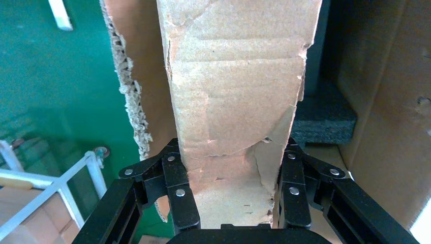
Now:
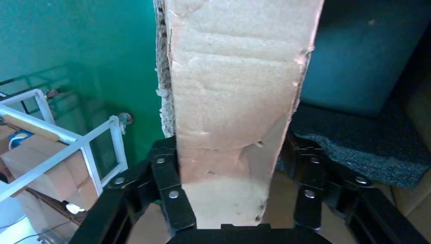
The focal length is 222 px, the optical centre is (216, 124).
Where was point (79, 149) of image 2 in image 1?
[56, 192]
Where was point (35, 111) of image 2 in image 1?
[2, 164]
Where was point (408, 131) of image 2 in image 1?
[338, 99]
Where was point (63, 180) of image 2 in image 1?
[43, 228]
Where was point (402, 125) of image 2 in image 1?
[333, 96]
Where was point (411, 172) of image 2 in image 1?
[343, 129]
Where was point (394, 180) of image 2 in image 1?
[333, 138]
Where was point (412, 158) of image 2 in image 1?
[341, 118]
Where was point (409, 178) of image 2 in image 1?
[343, 134]
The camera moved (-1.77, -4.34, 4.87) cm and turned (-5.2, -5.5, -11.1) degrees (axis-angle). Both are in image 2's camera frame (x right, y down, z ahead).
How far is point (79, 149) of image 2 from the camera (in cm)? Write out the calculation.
Match in image 1: (56, 192)
Lens distortion: small
With the camera's turn undone = (56, 192) rotated by (5.2, 5.5, 11.1) degrees = (81, 140)
Shift in y = 140 - 149 = -9 px, too small to triangulate
Depth ≈ 114.4 cm
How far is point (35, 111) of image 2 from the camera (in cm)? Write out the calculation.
Match in image 1: (2, 164)
Lens distortion: small
With the camera's turn undone = (2, 164) rotated by (5.2, 5.5, 11.1) degrees = (39, 105)
Shift in y = 105 - 111 = -6 px, too small to triangulate
Depth ≈ 165.3 cm
